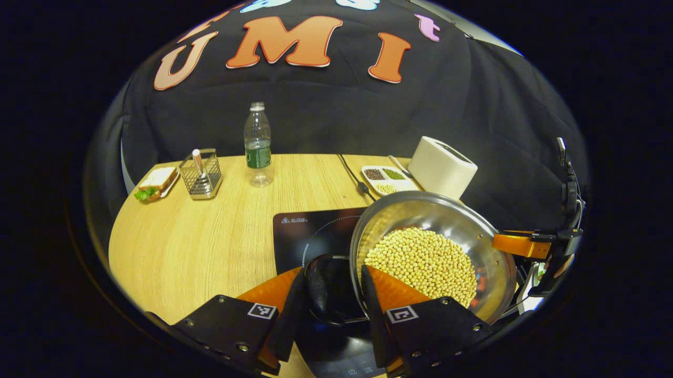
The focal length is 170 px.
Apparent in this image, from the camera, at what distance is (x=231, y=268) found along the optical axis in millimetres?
204

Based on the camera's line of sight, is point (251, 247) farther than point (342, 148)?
No

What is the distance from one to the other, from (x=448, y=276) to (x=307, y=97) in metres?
0.652

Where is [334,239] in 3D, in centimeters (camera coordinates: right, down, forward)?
(-0.4, 8.1, 24.2)

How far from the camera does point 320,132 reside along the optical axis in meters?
0.604

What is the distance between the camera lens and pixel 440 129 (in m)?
0.696

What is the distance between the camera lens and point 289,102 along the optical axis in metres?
0.488

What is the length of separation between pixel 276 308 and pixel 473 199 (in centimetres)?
102.9

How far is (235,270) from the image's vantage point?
0.669 feet

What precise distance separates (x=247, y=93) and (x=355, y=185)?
19.64 inches

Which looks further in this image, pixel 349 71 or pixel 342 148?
pixel 342 148

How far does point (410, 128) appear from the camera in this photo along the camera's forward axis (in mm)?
674

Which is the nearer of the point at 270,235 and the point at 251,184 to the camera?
the point at 270,235

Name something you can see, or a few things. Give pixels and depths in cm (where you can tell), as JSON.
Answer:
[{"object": "sandwich plate", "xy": [154, 184]}, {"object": "black induction cooktop", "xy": [310, 231], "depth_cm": 24.6}, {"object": "black cable", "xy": [360, 184]}, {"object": "round wooden table", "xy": [210, 236], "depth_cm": 24.1}, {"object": "water bottle", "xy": [257, 146]}, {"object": "wire utensil holder", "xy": [202, 176]}]

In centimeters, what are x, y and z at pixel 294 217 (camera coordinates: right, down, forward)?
(-7.0, 4.7, 26.4)

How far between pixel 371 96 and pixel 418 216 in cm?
53.7

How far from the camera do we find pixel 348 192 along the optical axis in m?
0.426

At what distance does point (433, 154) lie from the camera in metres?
0.440
